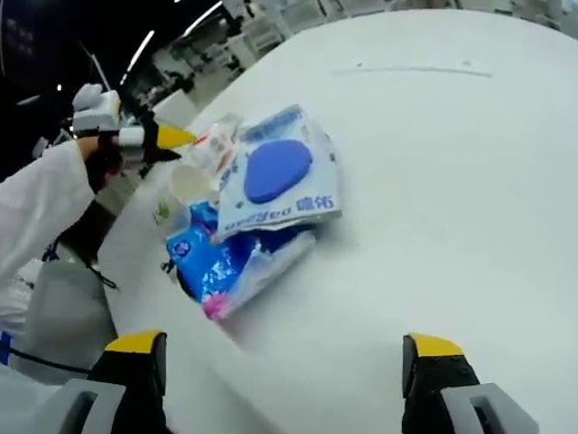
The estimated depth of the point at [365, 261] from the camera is 0.169 meters.
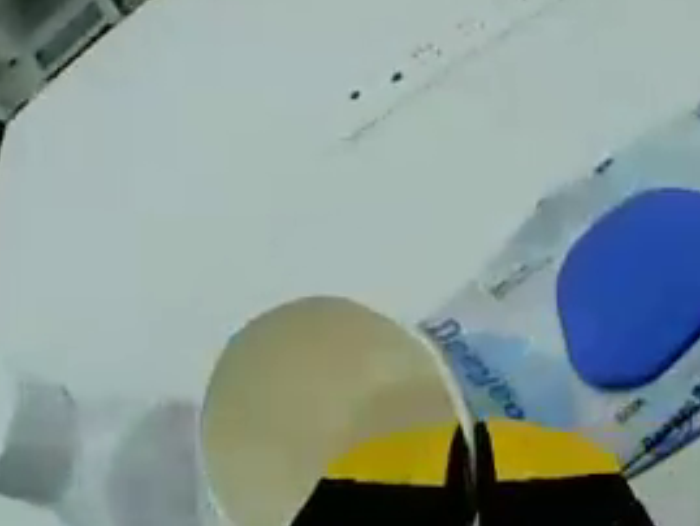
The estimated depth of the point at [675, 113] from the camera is 0.265 meters.
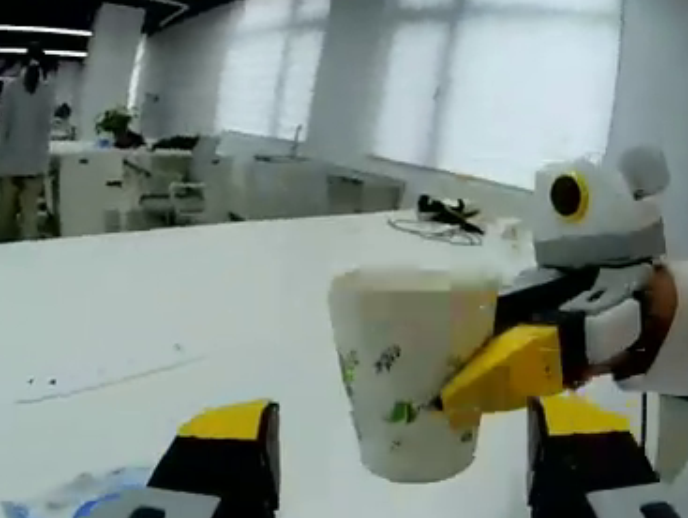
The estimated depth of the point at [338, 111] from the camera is 3.137 meters.
